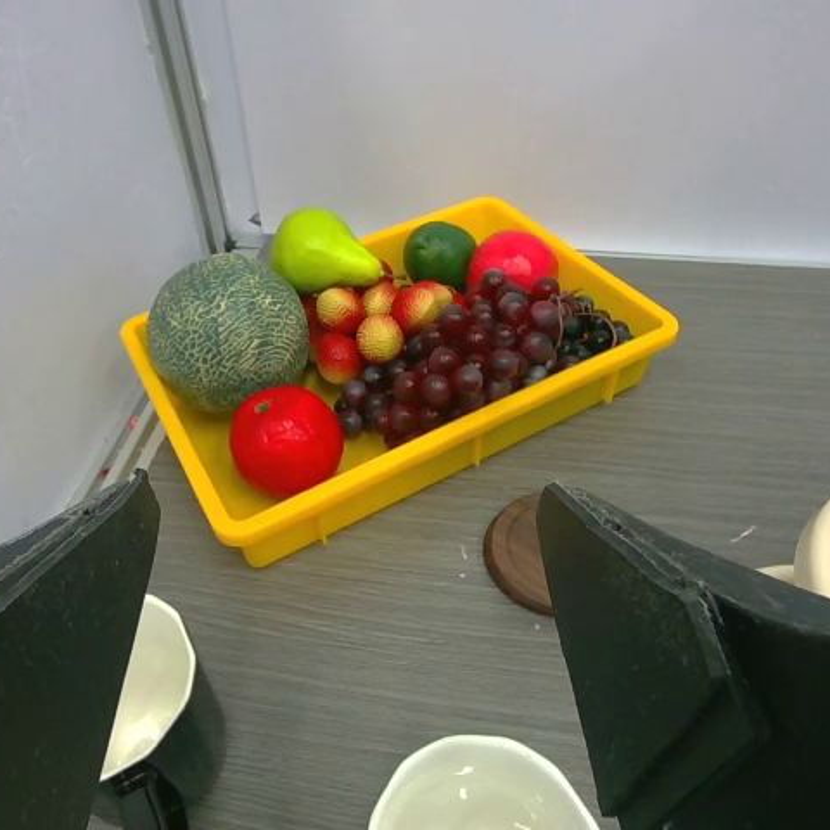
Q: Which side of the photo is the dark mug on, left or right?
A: Left
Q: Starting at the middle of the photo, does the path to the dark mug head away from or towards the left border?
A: Towards
